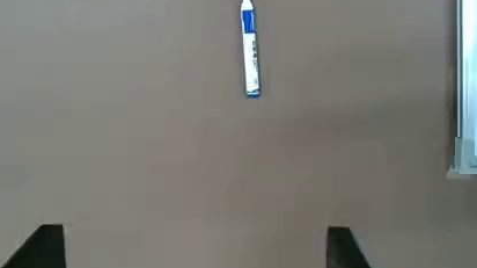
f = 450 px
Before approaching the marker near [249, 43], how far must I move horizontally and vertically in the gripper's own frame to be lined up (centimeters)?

right by 3.5; up by 5.4

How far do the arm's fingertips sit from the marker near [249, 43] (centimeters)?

40.8

